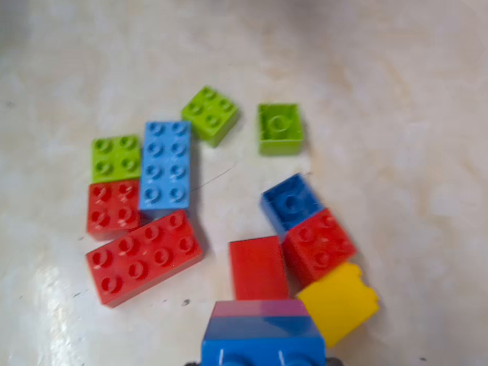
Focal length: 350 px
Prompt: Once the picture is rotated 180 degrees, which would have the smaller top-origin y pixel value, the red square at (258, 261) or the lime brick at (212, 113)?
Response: the red square

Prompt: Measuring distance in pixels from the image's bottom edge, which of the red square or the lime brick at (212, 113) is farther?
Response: the lime brick

